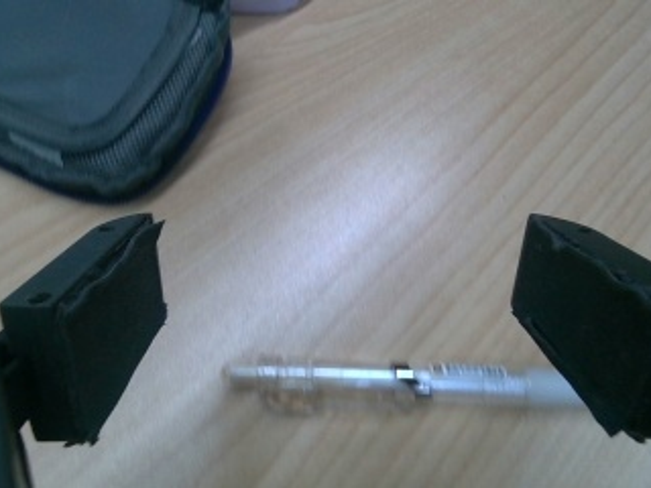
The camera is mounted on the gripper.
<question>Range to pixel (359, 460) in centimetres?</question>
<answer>13.9 cm</answer>
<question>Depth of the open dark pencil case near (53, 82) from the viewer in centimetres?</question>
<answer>18.0 cm</answer>
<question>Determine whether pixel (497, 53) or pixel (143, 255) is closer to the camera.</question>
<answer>pixel (143, 255)</answer>
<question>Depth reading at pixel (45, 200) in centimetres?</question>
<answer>17.2 cm</answer>
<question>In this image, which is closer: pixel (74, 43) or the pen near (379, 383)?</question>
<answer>the pen near (379, 383)</answer>
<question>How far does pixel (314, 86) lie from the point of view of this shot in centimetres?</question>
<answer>20.4 cm</answer>
